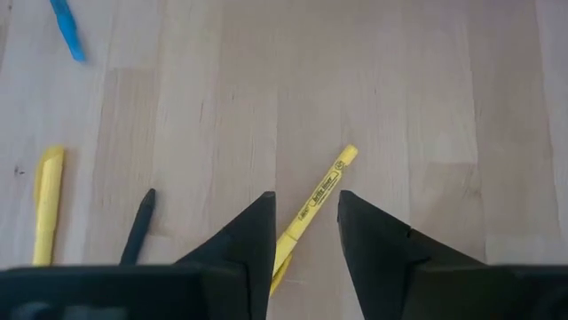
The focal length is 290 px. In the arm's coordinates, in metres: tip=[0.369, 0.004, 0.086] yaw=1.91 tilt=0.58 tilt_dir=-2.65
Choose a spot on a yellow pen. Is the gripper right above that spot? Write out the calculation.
Yellow pen: at (319, 200)
Going straight down, the gripper lands at: (312, 214)
Offset right in the image ≈ 0.004 m
Offset up in the image ≈ 0.009 m
Image right, in the arm's axes = (cos(yaw), sin(yaw)) = (cos(1.91), sin(1.91)) = (-0.333, 0.943)
Image up, in the arm's axes = (-sin(yaw), cos(yaw)) = (-0.943, -0.333)
Move = offset right × image right + offset up × image up = 0.004 × (-0.333, 0.943) + 0.009 × (-0.943, -0.333) = (-0.010, 0.001) m
New position = tip + move = (0.369, 0.004) + (-0.010, 0.001) = (0.359, 0.005) m
Length of the move = √((-0.010)² + 0.001²) = 0.010 m
Lined up (within 0.02 m)? 0.010 < 0.02, so yes
